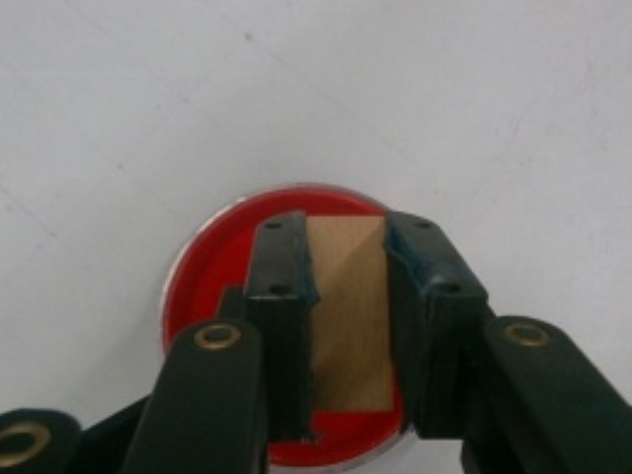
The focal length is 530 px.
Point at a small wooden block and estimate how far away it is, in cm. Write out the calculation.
Position in the image: (346, 237)
Edges: (344, 218), (353, 410)
Size in the image = √((353 − 344)² + (410 − 218)²) = 192 px
Physical size ≈ 3.7 cm
Depth = focal length × physical size ÷ size in the image = 530 × 3.7 ÷ 192 = 10.2 cm
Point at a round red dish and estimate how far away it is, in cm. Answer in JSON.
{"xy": [353, 433], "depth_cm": 13.9}
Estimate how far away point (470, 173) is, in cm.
16.3
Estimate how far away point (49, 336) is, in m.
0.16
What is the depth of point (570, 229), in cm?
15.9
